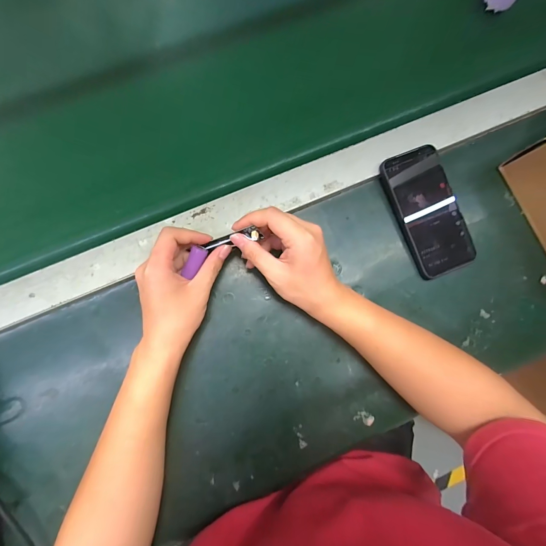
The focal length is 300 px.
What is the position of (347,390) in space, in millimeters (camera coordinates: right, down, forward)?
(93, 146, 373)

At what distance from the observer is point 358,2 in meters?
0.417

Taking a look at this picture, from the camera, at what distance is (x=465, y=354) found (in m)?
0.325

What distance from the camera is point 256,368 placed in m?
0.368

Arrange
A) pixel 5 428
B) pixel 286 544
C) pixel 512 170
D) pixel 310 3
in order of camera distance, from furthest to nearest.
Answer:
pixel 310 3
pixel 512 170
pixel 5 428
pixel 286 544

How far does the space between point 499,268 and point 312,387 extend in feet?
0.940

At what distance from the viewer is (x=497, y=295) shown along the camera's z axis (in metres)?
0.390

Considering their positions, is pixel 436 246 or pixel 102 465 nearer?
pixel 102 465

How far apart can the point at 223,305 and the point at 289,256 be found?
120 mm

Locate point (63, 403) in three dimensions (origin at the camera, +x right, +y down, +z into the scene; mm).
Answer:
(-246, 153, 353)

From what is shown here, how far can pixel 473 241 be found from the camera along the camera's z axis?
0.386 m

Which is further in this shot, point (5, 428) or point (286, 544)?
point (5, 428)

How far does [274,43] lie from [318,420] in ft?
1.717

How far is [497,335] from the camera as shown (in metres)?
0.388

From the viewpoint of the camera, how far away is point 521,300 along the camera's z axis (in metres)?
0.394

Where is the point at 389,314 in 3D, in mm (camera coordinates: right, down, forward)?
(132, 47, 339)

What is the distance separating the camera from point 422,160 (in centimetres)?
38.3

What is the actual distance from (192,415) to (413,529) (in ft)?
0.800

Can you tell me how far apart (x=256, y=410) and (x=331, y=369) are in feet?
0.345

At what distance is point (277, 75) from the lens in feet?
1.473

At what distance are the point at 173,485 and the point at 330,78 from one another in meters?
0.583

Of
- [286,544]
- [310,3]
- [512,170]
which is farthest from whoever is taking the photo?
[310,3]

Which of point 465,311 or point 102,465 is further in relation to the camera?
point 465,311
